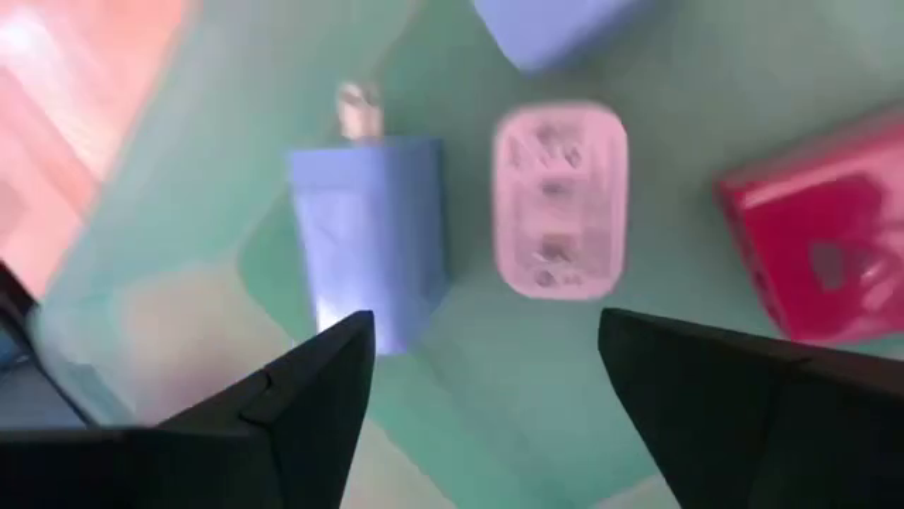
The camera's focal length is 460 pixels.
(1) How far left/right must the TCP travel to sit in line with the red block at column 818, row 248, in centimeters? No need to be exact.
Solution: 7 cm to the right
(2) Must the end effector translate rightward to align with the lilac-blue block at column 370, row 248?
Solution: no
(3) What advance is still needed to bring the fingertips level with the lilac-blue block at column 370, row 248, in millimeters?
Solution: about 14 mm
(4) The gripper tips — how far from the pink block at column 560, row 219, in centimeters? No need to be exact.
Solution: about 3 cm
